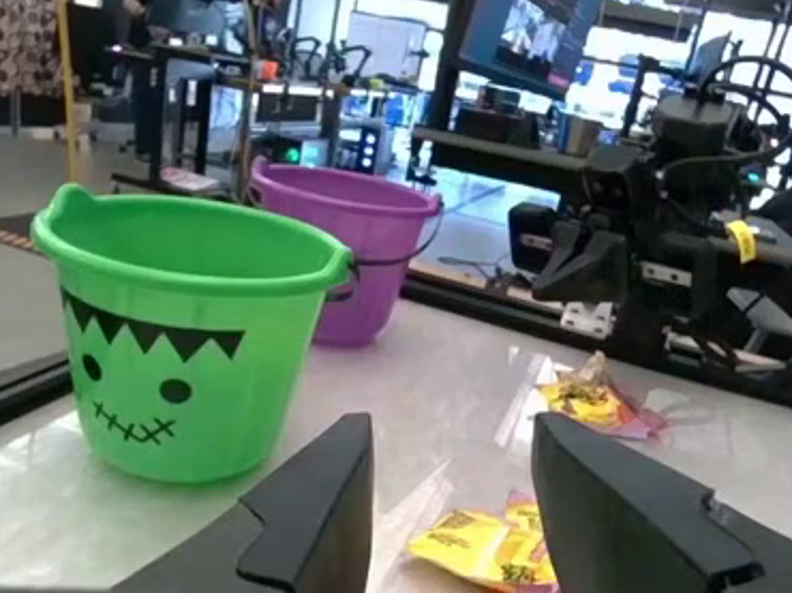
fingertips to the green bucket @ (187,382) along approach axis ... 23.3 centimeters.
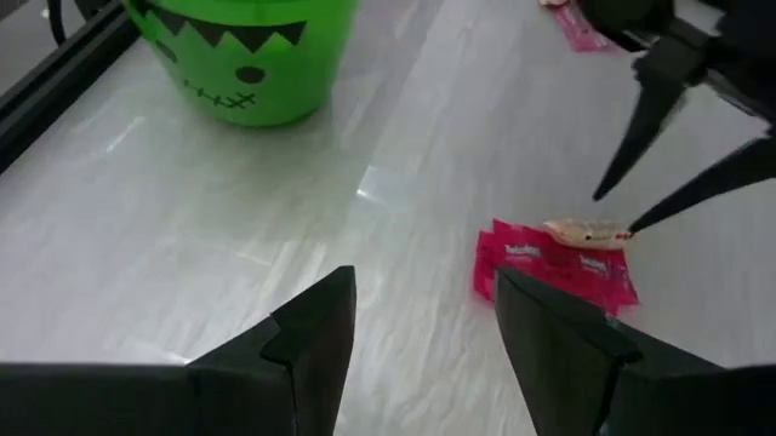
fingertips to the green bucket @ (249,52) along approach axis ... 12.1 centimeters.
